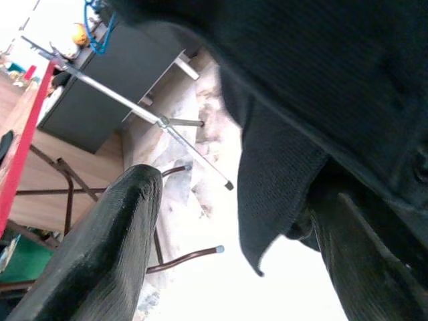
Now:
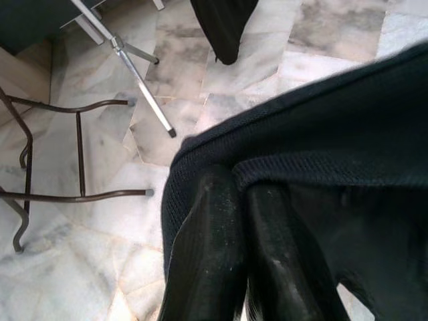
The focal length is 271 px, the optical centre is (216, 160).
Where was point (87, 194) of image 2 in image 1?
[165, 261]
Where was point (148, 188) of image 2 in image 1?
[218, 245]
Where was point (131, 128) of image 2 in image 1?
[192, 189]
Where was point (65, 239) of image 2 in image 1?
[155, 307]
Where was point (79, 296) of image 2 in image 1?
out of view
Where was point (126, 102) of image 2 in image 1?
[184, 168]
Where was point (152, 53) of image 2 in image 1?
[197, 118]
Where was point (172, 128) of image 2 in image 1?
[228, 181]
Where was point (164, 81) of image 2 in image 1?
[212, 140]
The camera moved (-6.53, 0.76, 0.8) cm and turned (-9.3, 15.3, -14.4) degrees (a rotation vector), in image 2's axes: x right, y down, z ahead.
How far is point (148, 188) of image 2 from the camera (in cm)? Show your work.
Same point in image 1: (218, 245)
Lens distortion: small
Without the rotation = (218, 245) rotated by (9.3, -15.3, 14.4) degrees = (130, 190)
Disparity in x = 130 − 148 = -18 px
Pixels from centre = 130 − 216 = -86 px
Depth = (focal length × move right − pixels from centre × move ahead) ÷ disparity = (271 × (-6.53) − (-86) × 0.8) ÷ (-18) = (-1769.63 − (-68.8)) ÷ (-18) = -1700.83 ÷ (-18) = 94.5 cm
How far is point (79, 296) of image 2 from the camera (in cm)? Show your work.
Same point in image 1: out of view, so can't triangulate
Estimated depth ≈ 88.0 cm
